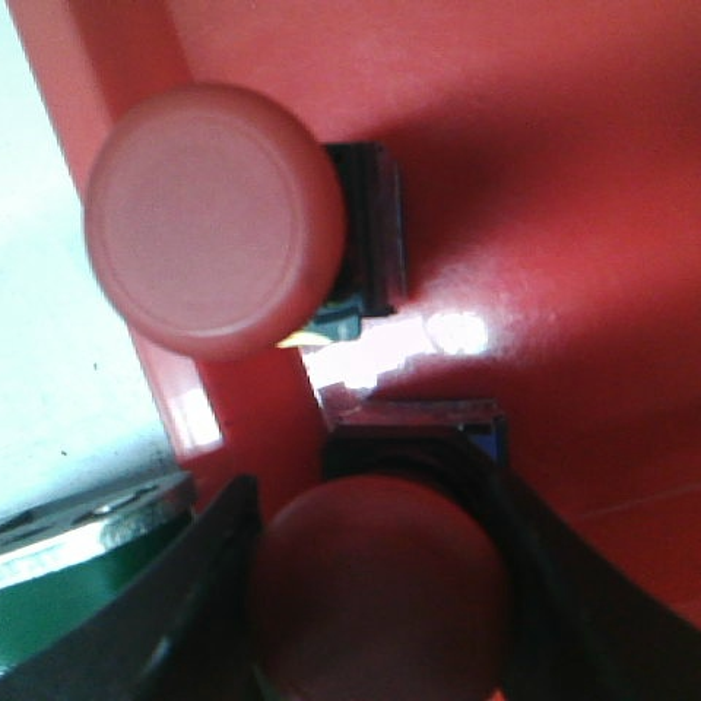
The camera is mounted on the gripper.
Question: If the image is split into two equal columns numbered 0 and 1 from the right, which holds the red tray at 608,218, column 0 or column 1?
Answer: column 0

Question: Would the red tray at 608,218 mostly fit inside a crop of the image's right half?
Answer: yes

